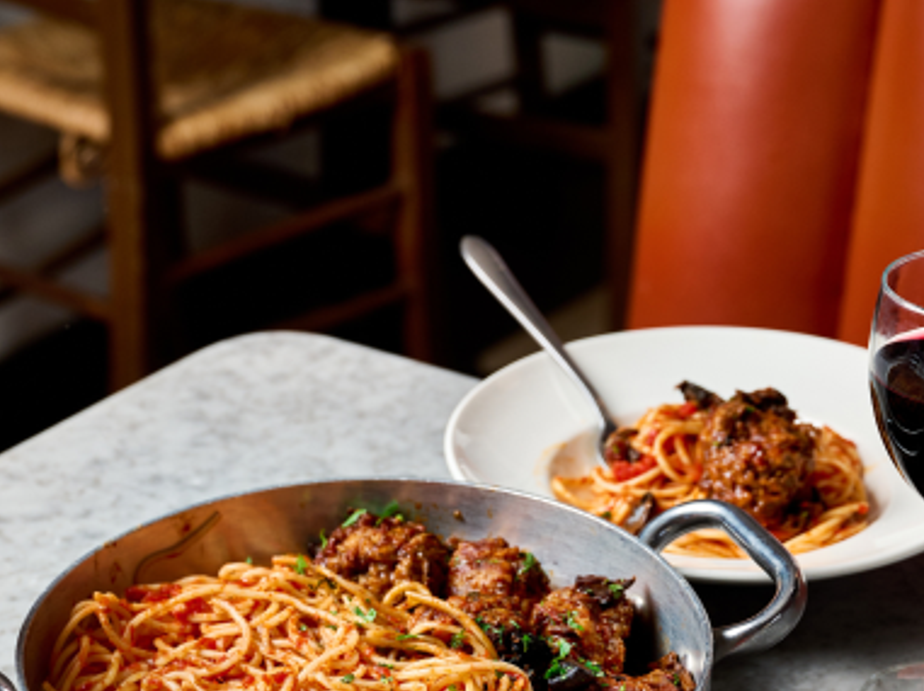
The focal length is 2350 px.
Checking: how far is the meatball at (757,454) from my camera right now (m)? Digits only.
1.20
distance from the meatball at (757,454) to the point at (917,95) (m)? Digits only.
0.53
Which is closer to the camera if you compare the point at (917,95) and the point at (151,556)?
point at (151,556)
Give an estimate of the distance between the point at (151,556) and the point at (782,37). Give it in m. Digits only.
0.81
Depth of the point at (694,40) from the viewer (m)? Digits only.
1.75
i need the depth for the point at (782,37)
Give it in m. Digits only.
1.70
